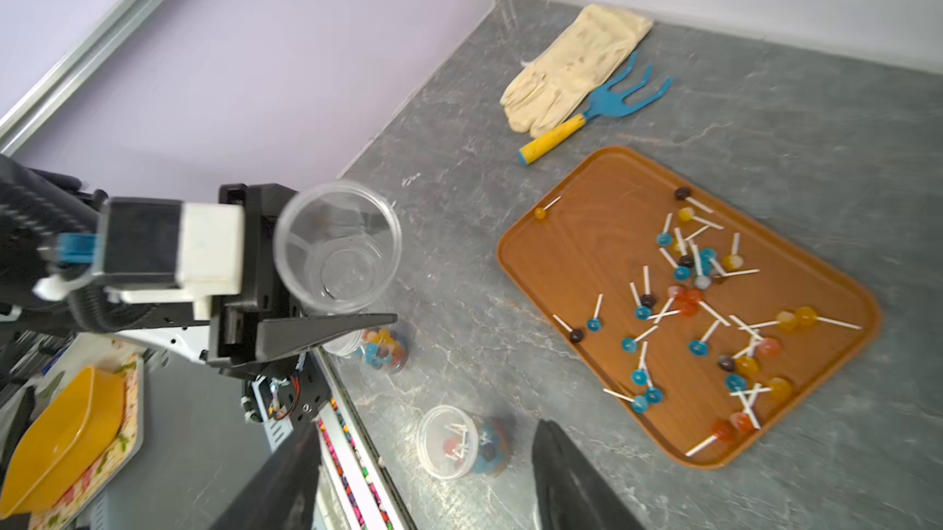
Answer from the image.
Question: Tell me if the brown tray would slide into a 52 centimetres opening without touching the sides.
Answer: yes

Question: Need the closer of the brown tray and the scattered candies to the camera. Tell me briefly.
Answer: The scattered candies, I think.

